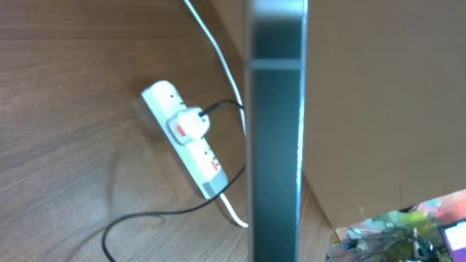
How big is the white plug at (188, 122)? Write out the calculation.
Real size ≈ 4.9 cm
Opposite edges: (182, 110), (197, 140)
Size in pixels = √((197 - 182)² + (140 - 110)²) = 34 px
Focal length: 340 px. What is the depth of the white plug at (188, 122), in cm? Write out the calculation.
Depth = focal length × real size / size in pixels = 340 × 4.9 / 34 = 49.0 cm
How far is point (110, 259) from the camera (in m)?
0.39
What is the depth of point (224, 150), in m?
0.67
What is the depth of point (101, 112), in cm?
44.5
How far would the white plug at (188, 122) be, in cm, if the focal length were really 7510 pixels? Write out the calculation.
Depth = focal length × real size / size in pixels = 7510 × 4.9 / 34 = 1082.3 cm
